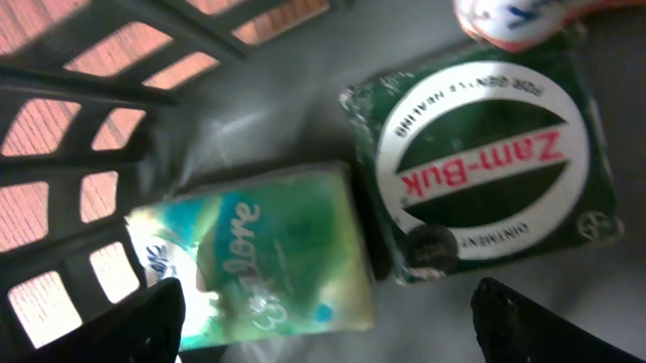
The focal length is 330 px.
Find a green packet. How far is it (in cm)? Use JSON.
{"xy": [256, 242], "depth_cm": 10.0}
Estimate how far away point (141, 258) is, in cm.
10.9
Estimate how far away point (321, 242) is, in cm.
9.8
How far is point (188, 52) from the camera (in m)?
0.087
